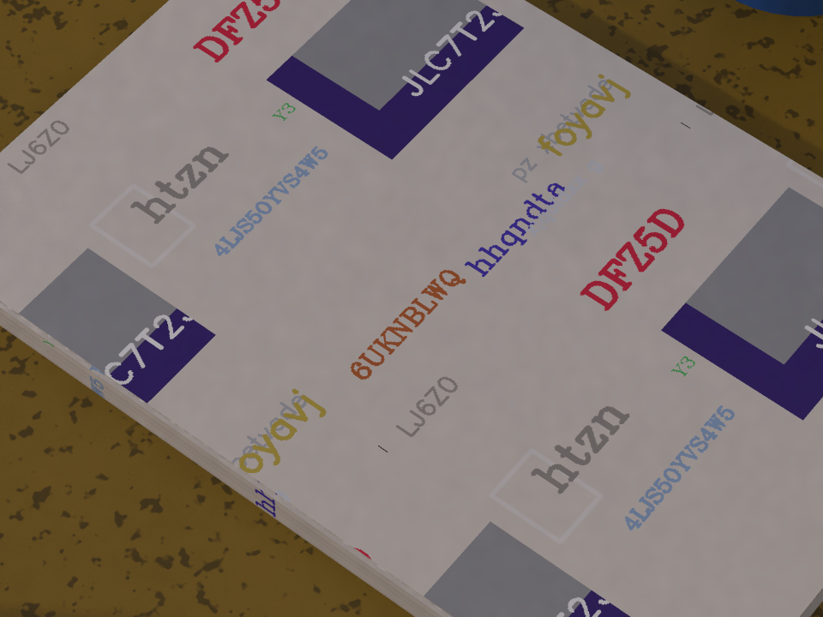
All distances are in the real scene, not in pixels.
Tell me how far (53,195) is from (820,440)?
7.69 inches

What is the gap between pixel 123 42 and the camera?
714 millimetres

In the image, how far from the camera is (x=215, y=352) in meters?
0.660

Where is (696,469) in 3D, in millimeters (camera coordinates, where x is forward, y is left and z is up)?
(644, -66, -37)

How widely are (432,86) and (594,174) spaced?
48mm

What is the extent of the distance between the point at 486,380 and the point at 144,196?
0.324ft

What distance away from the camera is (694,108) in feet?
2.312

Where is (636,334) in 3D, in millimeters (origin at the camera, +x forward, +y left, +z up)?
(665, -54, -6)

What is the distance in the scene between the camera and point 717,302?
2.201ft

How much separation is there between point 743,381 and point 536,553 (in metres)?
0.069

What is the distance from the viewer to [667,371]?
2.163 ft

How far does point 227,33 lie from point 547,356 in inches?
4.98

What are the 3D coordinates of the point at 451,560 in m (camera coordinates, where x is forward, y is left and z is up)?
(0.629, -0.009, -0.057)

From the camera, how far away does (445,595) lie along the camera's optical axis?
624 mm

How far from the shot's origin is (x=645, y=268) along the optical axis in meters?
0.676

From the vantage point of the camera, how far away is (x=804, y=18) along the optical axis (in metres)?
0.735

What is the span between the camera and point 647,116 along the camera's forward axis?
27.67 inches

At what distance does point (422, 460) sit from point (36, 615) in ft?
0.310
